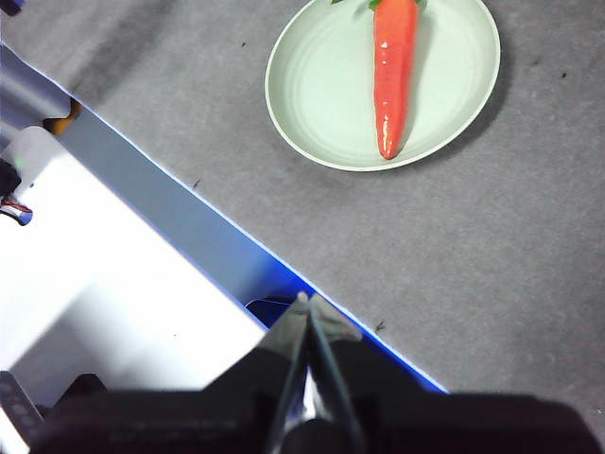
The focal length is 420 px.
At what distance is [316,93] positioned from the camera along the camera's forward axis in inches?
15.75

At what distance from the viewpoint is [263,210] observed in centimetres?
38.2

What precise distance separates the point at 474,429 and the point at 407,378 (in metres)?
0.033

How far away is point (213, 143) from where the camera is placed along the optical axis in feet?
1.376

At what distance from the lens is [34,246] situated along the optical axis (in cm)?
46.5

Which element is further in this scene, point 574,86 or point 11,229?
point 11,229

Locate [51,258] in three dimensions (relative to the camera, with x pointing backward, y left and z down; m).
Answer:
(-0.453, 0.273, 0.035)

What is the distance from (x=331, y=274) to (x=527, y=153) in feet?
0.588

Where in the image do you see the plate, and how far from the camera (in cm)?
(321, 89), 40.0 cm

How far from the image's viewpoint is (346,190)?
366 mm

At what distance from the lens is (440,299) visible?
1.042 ft

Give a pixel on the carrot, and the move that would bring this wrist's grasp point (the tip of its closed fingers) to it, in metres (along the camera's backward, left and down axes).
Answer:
(395, 70), offset (-0.216, -0.070, -0.153)

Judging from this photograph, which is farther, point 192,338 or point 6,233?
point 6,233

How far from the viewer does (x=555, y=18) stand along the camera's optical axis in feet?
1.170

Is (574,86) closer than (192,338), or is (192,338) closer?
(574,86)

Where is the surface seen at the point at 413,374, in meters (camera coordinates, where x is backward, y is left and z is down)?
(-0.308, -0.075, 0.107)

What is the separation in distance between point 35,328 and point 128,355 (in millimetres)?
118

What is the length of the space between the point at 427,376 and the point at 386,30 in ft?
0.904

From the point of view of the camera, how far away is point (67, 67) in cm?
51.1
